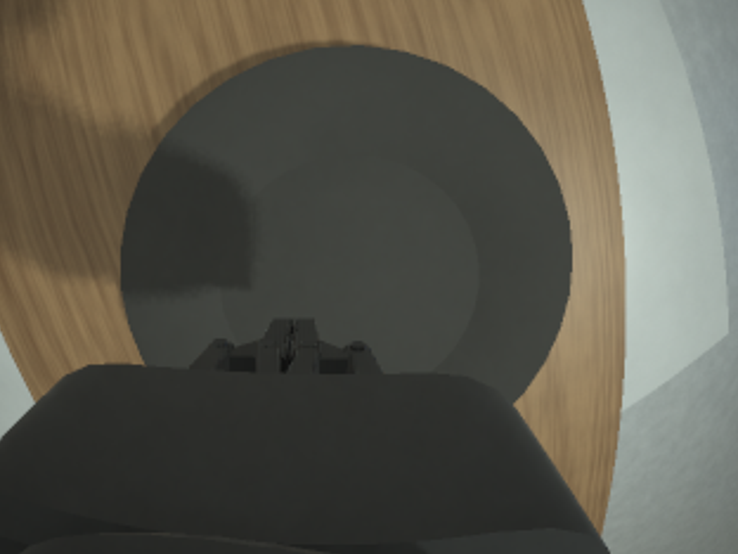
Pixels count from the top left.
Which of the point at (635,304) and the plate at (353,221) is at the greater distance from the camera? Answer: The point at (635,304).
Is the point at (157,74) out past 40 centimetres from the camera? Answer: No.
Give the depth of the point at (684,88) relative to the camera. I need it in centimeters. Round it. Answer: Approximately 21 centimetres.
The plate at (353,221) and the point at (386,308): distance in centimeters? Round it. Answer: Approximately 5 centimetres.
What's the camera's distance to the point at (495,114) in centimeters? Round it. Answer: Approximately 19 centimetres.
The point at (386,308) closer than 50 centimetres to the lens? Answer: Yes.
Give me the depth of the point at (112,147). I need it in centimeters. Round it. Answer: Approximately 19 centimetres.
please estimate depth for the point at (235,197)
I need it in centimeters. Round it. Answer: Approximately 19 centimetres.
